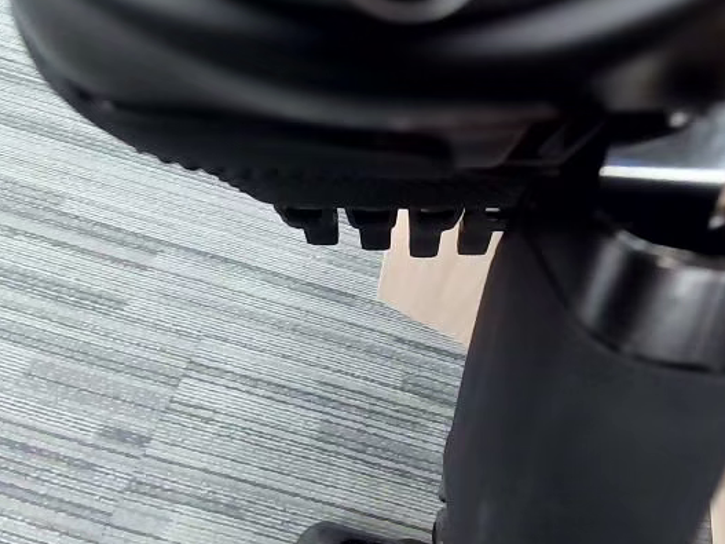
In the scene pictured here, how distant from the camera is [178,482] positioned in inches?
16.70

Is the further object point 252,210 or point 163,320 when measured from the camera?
point 252,210

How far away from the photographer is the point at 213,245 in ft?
1.823

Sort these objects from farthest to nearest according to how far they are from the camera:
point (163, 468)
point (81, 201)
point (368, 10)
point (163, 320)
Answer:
1. point (81, 201)
2. point (163, 320)
3. point (163, 468)
4. point (368, 10)

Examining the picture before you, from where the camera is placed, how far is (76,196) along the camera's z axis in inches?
22.64

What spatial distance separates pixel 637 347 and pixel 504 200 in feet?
0.109

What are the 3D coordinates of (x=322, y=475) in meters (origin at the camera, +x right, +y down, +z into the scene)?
(-0.043, 0.217, 0.429)

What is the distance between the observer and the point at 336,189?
0.072 metres

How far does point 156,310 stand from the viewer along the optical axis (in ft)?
1.673

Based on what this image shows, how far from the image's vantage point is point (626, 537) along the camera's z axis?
0.046m

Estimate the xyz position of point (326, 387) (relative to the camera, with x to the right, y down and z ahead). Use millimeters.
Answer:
(-42, 134, 473)

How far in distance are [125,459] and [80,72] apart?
489mm

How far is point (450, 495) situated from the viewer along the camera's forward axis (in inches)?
2.73

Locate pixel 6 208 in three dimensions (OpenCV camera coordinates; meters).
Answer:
(-0.438, -0.077, 0.554)

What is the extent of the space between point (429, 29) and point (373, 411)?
45.9 cm

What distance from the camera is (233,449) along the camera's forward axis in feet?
1.444

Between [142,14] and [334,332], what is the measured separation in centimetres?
47.4

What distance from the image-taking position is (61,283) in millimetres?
519

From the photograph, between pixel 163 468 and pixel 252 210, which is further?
pixel 252 210

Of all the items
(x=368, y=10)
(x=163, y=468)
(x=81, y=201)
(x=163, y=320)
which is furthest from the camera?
(x=81, y=201)

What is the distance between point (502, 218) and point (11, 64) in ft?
2.844

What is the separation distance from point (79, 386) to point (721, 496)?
27.85 inches

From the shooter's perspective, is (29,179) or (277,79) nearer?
(277,79)
